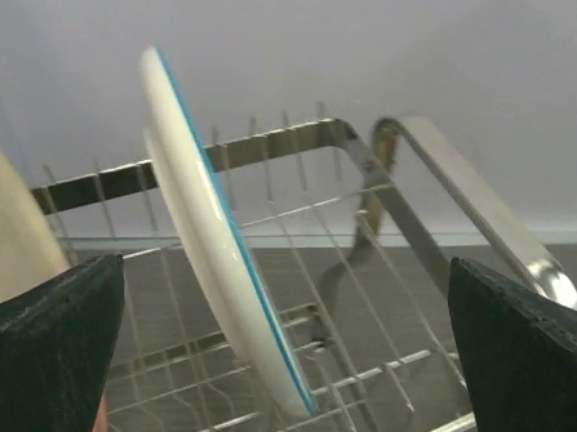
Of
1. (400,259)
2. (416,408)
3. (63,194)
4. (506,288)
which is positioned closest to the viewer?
(506,288)

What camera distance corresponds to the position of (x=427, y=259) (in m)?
0.36

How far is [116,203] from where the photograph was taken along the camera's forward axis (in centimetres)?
81.0

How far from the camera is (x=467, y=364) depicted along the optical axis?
0.429ft

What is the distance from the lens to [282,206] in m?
0.80

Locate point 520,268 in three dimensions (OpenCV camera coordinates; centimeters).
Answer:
(12.0, 2.7, 28.6)

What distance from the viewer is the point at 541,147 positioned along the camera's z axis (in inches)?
28.99

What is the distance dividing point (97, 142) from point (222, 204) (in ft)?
1.86

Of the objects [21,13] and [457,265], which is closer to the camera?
[457,265]

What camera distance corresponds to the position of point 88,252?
2.789ft

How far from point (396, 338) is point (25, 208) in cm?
51.5

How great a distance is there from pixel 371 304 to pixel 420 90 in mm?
287

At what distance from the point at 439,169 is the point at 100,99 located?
19.02 inches

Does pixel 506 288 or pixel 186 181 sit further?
pixel 186 181

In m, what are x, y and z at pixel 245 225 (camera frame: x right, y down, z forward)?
(-0.061, 0.012, 0.809)

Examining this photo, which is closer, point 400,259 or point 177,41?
point 177,41

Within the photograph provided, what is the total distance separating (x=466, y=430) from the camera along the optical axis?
280mm

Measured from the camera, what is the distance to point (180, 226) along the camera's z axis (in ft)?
0.77

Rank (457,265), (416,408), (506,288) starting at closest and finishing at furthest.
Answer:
(506,288), (457,265), (416,408)

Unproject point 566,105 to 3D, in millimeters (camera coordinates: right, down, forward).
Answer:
(348, -139, 689)

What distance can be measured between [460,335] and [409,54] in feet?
1.82

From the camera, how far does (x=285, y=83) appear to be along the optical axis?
0.66 meters

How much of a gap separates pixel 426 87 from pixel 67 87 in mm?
431
